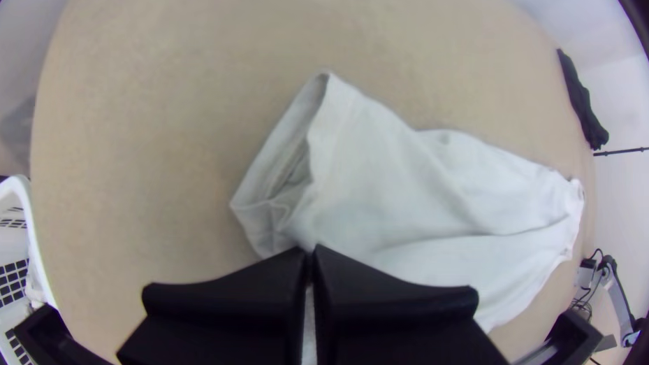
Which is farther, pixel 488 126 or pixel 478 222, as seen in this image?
pixel 488 126

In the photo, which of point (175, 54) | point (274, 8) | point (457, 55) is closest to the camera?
point (175, 54)

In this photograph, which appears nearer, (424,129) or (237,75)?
(237,75)

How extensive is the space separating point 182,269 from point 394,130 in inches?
6.39

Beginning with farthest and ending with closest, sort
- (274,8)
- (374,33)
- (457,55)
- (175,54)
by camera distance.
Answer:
(457,55) > (374,33) > (274,8) > (175,54)

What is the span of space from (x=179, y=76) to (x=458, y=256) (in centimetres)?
24.8

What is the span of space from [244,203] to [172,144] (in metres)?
0.060

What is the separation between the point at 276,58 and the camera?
0.483ft

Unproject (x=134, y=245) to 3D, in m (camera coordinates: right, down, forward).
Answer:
(-0.122, 0.041, 0.116)

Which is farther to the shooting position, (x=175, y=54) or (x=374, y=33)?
(x=374, y=33)

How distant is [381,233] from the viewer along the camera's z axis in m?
0.152

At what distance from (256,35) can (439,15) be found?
0.659ft

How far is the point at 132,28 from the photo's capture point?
0.118m

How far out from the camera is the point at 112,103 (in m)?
0.114

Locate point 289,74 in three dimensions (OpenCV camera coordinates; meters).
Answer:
(-0.022, -0.072, 0.149)

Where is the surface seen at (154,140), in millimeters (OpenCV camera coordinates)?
(-107, -27, 124)

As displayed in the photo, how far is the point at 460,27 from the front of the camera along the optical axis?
20.4 centimetres

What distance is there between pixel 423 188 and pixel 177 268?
171 millimetres

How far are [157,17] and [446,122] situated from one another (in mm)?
255

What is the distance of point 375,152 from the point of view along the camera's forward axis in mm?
148

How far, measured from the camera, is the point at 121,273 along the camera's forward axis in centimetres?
11.1

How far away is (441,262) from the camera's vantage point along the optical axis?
165 millimetres

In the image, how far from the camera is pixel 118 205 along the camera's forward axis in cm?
11.4
